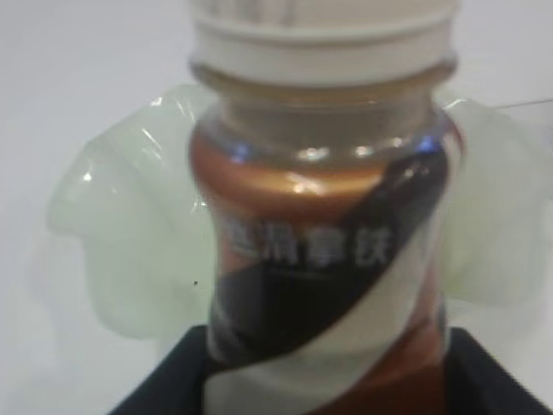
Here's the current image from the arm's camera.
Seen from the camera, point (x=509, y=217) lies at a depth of 0.253m.
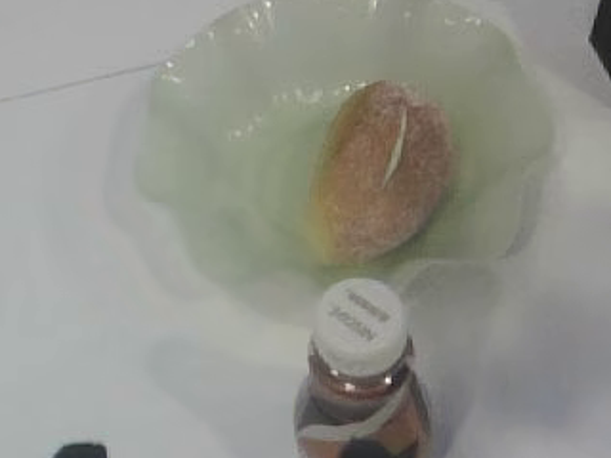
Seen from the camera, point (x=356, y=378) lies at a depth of 0.326m.
